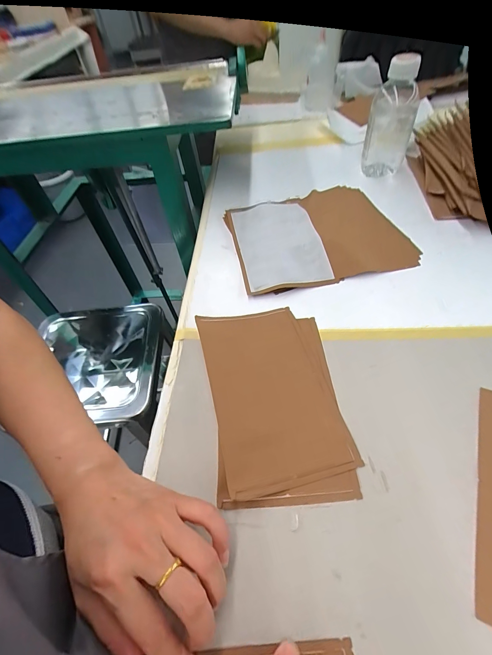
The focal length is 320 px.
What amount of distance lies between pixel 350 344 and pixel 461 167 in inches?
13.40

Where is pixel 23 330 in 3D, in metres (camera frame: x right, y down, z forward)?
(-0.210, 0.003, 0.300)

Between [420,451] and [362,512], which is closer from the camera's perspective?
[362,512]

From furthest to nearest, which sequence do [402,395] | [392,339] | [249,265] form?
[249,265], [392,339], [402,395]

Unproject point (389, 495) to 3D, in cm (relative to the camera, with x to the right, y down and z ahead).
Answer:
(11.4, 13.4, 25.3)

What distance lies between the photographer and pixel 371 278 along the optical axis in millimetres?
408

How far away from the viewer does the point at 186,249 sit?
0.673 metres

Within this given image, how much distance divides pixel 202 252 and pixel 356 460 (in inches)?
13.30

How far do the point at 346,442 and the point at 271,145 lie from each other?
25.67 inches

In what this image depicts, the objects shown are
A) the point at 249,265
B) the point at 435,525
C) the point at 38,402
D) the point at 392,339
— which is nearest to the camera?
the point at 435,525

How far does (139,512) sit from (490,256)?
0.507 m

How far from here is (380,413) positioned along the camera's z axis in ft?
0.967

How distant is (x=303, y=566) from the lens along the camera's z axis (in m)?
0.227

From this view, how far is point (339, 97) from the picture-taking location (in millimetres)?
783

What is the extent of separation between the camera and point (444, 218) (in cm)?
47.4

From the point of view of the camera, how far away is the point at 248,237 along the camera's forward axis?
0.450 meters

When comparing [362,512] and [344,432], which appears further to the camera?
[344,432]

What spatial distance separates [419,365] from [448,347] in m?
0.040

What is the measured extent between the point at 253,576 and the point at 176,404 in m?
0.153

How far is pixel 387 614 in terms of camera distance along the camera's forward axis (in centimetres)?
20.8

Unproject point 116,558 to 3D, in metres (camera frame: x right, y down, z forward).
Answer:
(-0.078, 0.140, 0.191)

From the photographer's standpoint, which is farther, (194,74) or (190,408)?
(194,74)

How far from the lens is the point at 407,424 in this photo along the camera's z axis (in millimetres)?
287
